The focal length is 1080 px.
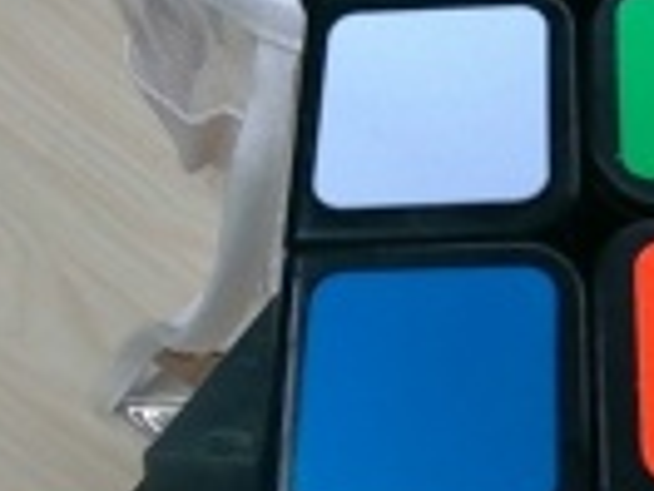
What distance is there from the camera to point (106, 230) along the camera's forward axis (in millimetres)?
428

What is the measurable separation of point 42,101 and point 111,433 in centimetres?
16.3

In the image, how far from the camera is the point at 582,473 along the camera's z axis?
6.1 cm

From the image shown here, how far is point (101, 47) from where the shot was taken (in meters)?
0.49

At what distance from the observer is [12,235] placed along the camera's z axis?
0.43 metres

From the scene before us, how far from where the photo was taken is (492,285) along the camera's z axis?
2.68 inches

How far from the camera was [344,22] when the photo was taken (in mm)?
80

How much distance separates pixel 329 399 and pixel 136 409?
314 millimetres

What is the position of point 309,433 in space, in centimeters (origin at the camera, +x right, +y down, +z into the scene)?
(-0.1, 1.1, 6.7)

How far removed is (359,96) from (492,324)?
0.02m

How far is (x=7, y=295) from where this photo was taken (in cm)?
41.6

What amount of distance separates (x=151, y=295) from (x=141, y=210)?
40 millimetres

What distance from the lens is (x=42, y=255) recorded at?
426 mm

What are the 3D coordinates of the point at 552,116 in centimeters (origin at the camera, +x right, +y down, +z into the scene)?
(1.5, -0.9, 7.2)

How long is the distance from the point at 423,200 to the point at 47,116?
1.367 feet

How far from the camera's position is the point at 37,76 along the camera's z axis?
487 mm

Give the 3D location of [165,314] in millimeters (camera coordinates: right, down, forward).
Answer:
(-53, 24, 398)
